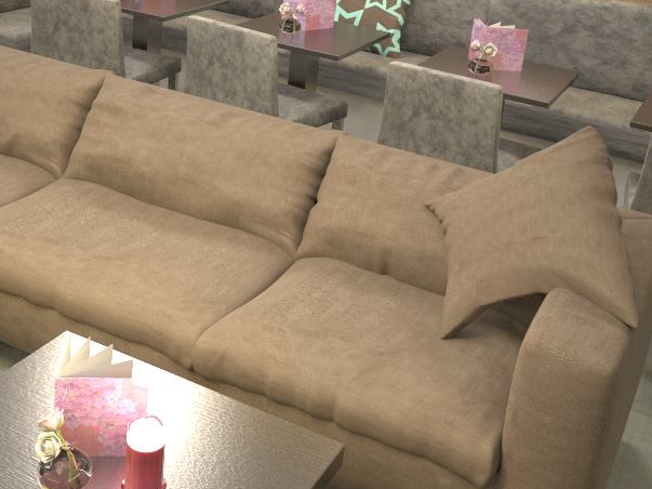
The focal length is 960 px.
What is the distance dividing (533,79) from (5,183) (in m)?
1.84

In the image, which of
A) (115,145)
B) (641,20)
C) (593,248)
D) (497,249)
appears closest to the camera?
(593,248)

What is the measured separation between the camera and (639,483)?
251 centimetres

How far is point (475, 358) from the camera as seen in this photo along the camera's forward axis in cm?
216

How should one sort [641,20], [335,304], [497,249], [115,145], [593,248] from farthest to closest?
1. [641,20]
2. [115,145]
3. [335,304]
4. [497,249]
5. [593,248]

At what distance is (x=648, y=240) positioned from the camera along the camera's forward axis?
2297mm

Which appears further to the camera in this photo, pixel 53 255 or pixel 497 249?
pixel 53 255

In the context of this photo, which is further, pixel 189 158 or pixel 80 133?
pixel 80 133

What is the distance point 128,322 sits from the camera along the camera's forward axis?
2.25m

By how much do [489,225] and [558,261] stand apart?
20 centimetres

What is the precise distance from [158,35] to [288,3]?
2.46 ft

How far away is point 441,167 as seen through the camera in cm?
258

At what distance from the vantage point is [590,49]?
399 cm

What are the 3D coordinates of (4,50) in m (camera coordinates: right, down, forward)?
(-1.09, -0.65, 3.14)

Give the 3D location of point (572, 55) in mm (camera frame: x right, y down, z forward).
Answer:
(1049, -800, 4036)

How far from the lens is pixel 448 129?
301cm

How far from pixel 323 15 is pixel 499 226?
6.09ft

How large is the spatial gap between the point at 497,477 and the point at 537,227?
0.51m

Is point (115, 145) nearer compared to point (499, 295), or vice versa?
point (499, 295)

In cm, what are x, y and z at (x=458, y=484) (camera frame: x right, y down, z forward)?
(26, 47, 200)

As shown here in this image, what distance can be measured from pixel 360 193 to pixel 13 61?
1.27 m

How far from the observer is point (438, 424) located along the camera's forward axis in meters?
1.99

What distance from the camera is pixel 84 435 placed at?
67.1 inches
